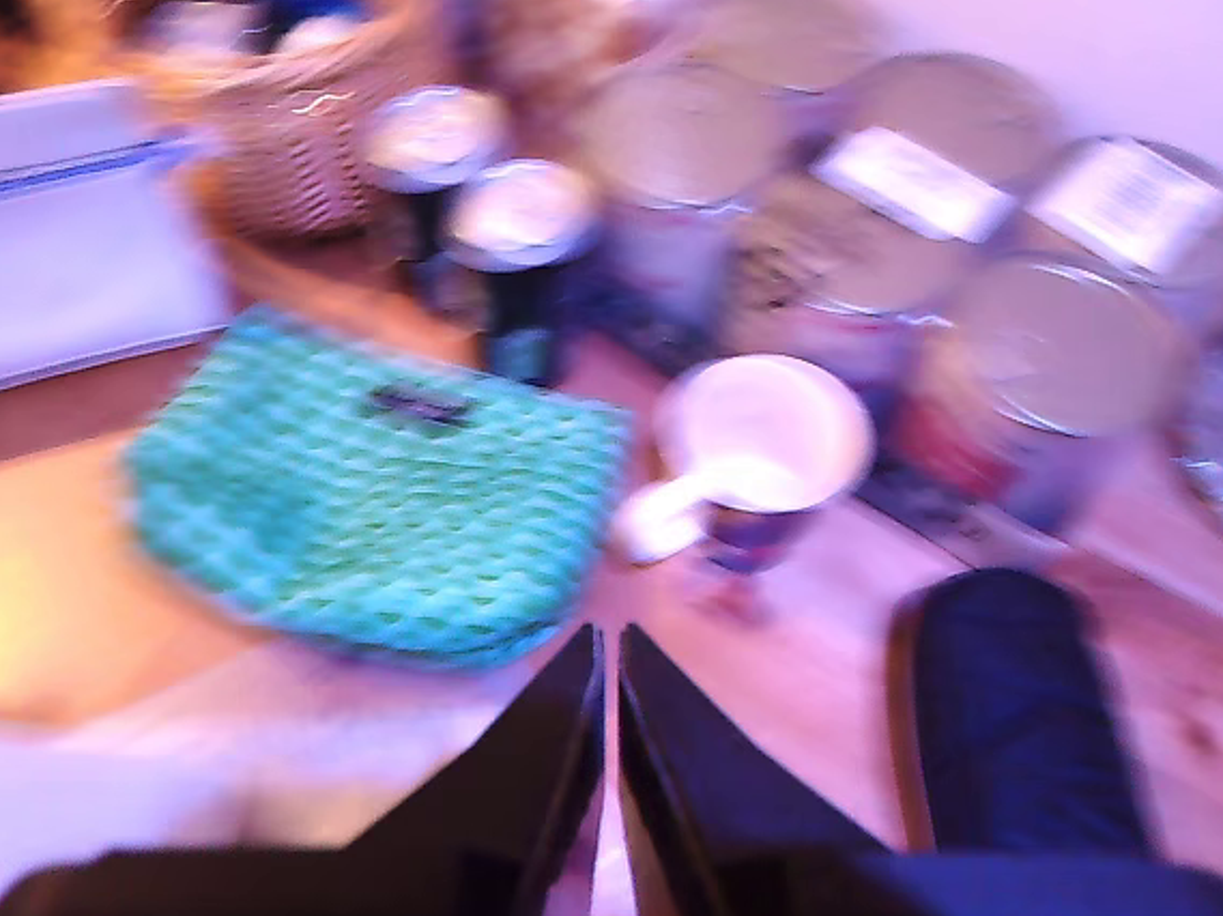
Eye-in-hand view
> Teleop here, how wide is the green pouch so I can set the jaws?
22 cm.
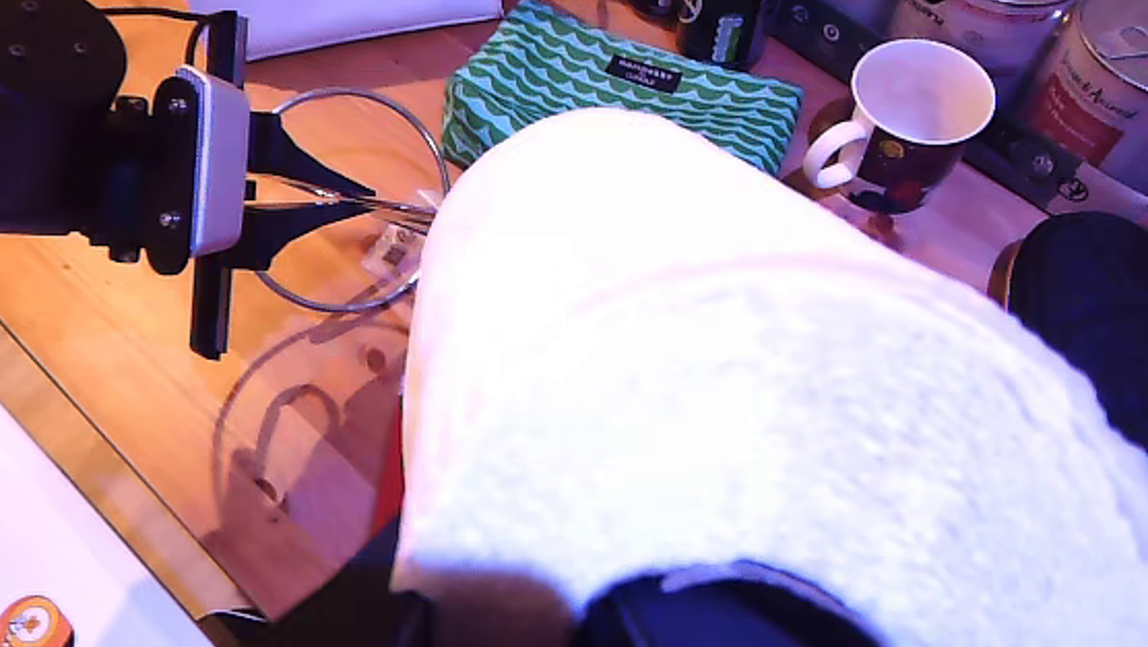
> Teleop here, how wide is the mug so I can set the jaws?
7 cm.
